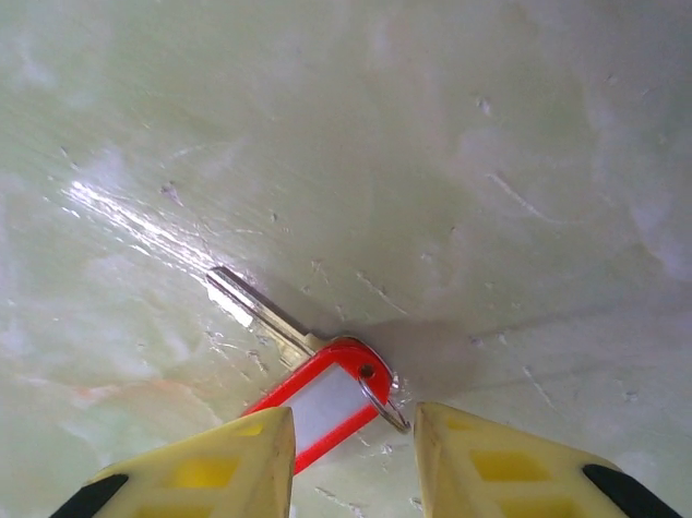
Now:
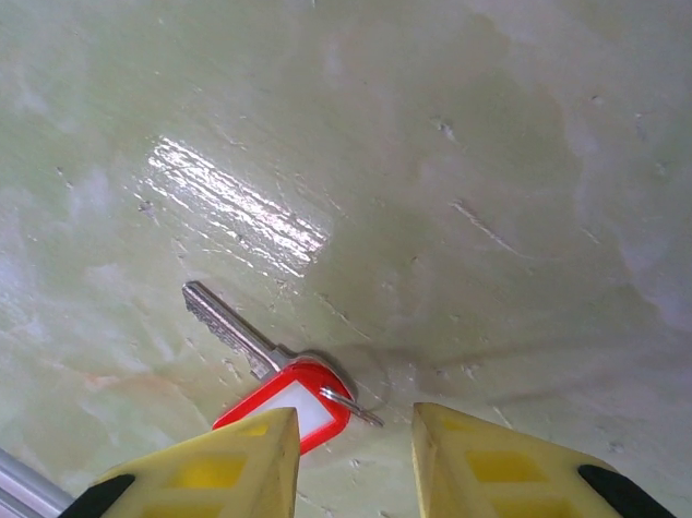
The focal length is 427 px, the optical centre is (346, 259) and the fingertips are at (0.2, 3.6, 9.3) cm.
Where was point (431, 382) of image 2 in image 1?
[467, 351]
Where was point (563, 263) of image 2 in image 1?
[585, 225]
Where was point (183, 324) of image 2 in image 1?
[204, 316]
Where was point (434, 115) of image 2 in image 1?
[474, 91]
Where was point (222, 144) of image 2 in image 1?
[261, 120]
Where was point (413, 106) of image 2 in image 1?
[454, 83]
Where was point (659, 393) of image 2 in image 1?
[666, 340]
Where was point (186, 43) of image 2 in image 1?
[228, 15]
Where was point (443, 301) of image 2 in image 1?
[479, 269]
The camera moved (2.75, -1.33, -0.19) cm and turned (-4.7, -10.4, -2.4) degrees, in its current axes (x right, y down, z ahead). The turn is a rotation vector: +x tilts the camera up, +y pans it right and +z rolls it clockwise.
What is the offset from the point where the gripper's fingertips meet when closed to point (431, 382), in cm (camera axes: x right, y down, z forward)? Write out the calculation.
In image 1: (467, 351)
Lens distortion: small
Corrected for the turn = (467, 351) rotated by (4.7, 10.4, 2.4) degrees = (550, 327)
Parallax in x = 550 - 431 = 119 px
Pixels from centre = 550 - 346 = 204 px
Depth = (focal length × move right - pixels from centre × move ahead) / parallax = (427 × 2.75 - 204 × (-0.19)) / 119 = (1174.25 - (-38.76)) / 119 = 1213.01 / 119 = 10.2 cm
Right of the camera = (x - centre x) × depth / focal length = (431 - 346) × 10.2 / 427 = 2.0 cm
Down from the camera = (y - centre y) × depth / focal length = (382 - 259) × 10.2 / 427 = 2.9 cm
From the fingertips = (right, down, depth) - fingertips = (2.0, 2.9, 10.2) - (0.2, 3.6, 9.3) = (1.8, -0.7, 0.9) cm
Between the fingers? maybe
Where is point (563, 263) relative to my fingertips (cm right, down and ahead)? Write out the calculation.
In image 1: (585, 225)
Lens distortion: small
Corrected for the turn = (585, 225) rotated by (4.7, 10.4, 2.4) degrees = (705, 196)
Parallax in x = 705 - 563 = 142 px
Pixels from centre = 705 - 346 = 359 px
Depth = (focal length × move right - pixels from centre × move ahead) / parallax = (427 × 2.75 - 359 × (-0.19)) / 142 = (1174.25 - (-68.21)) / 142 = 1242.46 / 142 = 8.7 cm
Right of the camera = (x - centre x) × depth / focal length = (563 - 346) × 8.7 / 427 = 4.4 cm
Down from the camera = (y - centre y) × depth / focal length = (263 - 259) × 8.7 / 427 = 0.1 cm
From the fingertips = (right, down, depth) - fingertips = (4.4, 0.1, 8.7) - (0.2, 3.6, 9.3) = (4.2, -3.5, -0.6) cm
Between the fingers? no
